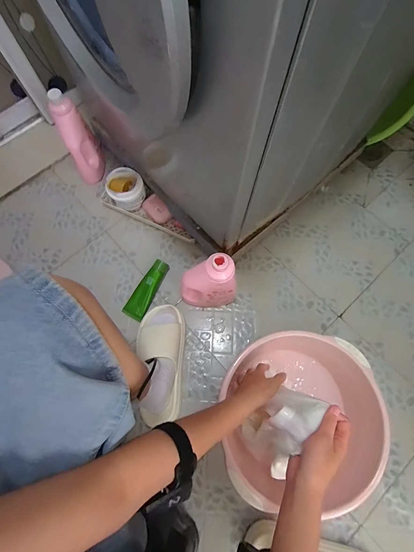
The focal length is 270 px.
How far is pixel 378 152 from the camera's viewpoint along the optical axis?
847 mm

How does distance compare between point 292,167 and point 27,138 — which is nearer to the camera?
point 292,167

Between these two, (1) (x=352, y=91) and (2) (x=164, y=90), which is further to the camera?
(1) (x=352, y=91)

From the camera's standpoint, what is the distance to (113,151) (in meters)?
0.81

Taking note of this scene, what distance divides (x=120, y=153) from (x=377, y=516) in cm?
107.4

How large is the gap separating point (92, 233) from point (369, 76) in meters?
0.70

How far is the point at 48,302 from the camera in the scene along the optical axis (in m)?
0.22

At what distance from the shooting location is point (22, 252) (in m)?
0.74

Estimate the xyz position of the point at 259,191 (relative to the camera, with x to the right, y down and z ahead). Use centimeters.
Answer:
(8.8, -14.2, 45.0)

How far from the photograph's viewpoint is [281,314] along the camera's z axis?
68.7cm

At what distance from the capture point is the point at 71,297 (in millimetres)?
235

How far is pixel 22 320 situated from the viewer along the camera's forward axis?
210 mm

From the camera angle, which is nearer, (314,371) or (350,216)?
(314,371)

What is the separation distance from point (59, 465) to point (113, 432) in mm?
53

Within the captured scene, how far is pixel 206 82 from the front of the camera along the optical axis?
11.05 inches

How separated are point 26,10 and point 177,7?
0.77m

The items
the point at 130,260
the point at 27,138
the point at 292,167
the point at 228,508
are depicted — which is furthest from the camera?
the point at 27,138

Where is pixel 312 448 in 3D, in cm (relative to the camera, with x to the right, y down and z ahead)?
(14.5, 23.7, 36.9)

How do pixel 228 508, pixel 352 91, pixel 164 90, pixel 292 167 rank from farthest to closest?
pixel 228 508 → pixel 292 167 → pixel 352 91 → pixel 164 90

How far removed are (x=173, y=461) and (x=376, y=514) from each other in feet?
1.74

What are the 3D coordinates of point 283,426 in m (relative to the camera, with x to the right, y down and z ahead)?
(0.114, 0.224, 0.402)

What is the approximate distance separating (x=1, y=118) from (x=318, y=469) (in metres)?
1.15

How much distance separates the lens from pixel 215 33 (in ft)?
0.79
